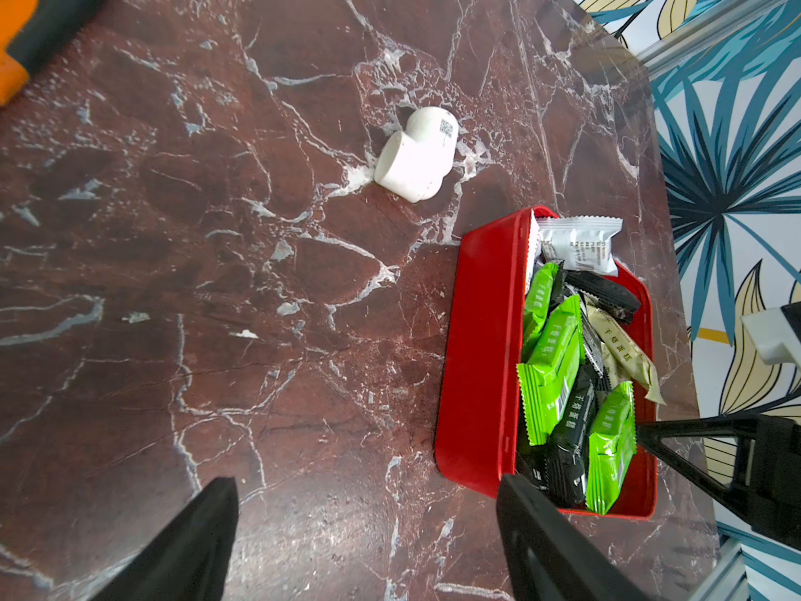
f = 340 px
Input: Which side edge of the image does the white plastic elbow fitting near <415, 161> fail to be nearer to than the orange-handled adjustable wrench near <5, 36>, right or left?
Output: Left
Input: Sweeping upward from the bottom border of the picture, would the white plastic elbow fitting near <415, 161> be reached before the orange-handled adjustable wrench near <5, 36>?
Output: Yes
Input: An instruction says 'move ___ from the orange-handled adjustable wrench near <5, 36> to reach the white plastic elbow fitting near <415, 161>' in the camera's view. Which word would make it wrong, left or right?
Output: Left
